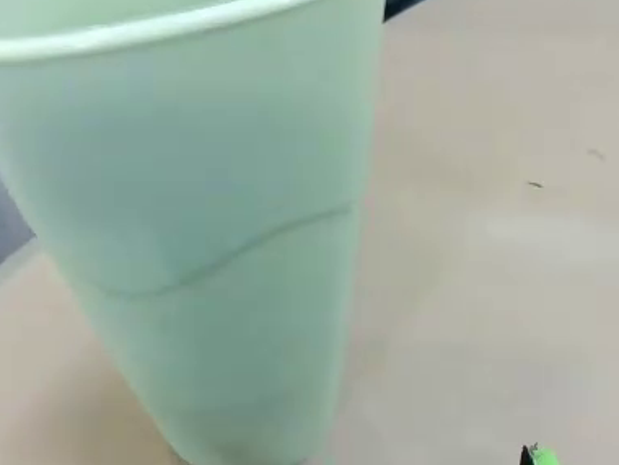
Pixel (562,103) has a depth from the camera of 355 mm.
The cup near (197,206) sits 94 mm from the camera.
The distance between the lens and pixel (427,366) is 222 mm.
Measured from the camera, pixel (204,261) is 104 mm away.
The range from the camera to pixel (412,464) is 193 mm.
